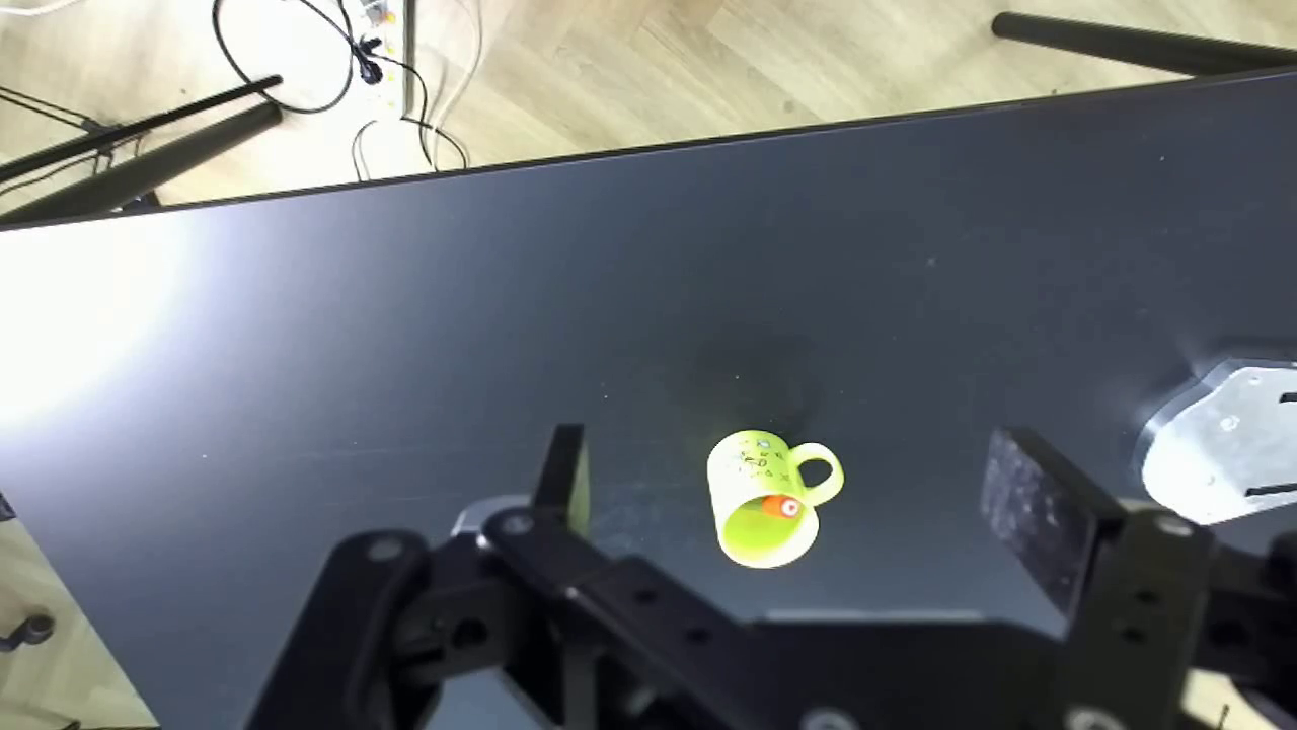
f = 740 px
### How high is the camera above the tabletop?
59 cm.

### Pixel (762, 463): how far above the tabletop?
6 cm.

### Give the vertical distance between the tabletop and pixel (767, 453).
4 cm.

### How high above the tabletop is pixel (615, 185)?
0 cm.

